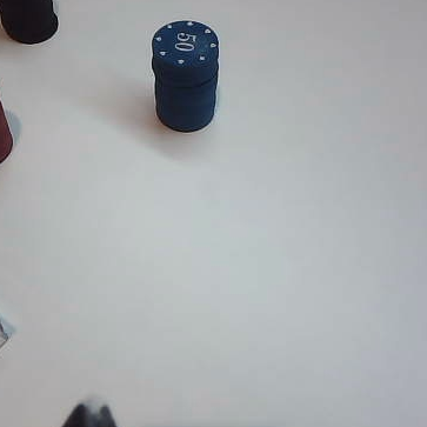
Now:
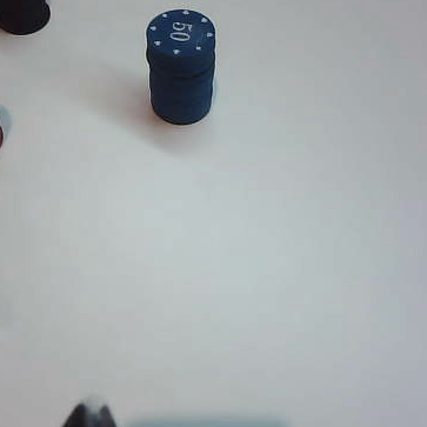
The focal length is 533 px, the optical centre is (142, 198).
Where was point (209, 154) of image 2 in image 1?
[211, 158]
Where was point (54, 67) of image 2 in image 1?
[62, 75]
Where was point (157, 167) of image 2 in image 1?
[161, 170]
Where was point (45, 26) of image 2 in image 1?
[53, 35]
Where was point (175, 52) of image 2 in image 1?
[180, 62]
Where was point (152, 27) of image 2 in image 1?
[157, 38]
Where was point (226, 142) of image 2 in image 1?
[226, 147]
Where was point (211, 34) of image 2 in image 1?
[214, 45]
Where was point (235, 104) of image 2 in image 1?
[234, 110]
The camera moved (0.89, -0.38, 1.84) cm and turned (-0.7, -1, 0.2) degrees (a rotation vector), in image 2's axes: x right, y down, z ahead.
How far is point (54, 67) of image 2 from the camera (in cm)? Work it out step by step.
Same point in image 1: (62, 75)
Lens distortion: small
Corrected for the turn = (62, 75) rotated by (0.7, 1, -0.2) degrees = (71, 69)
Parallax in x = 71 − 54 = 17 px
Pixels from centre = 71 − 142 = -71 px
Depth = (focal length × move right − pixels from centre × move ahead) ÷ parallax = (533 × 0.89 − (-71) × 1.84) ÷ 17 = (474.37 − (-130.64)) ÷ 17 = 605.01 ÷ 17 = 35.6 cm
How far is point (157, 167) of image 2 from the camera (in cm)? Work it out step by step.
Same point in image 1: (161, 170)
Lens distortion: small
Corrected for the turn = (161, 170) rotated by (0.7, 1, -0.2) degrees = (170, 163)
Parallax in x = 170 − 157 = 13 px
Pixels from centre = 170 − 142 = 28 px
Depth = (focal length × move right − pixels from centre × move ahead) ÷ parallax = (533 × 0.89 − 28 × 1.84) ÷ 13 = (474.37 − 51.52) ÷ 13 = 422.85 ÷ 13 = 32.5 cm
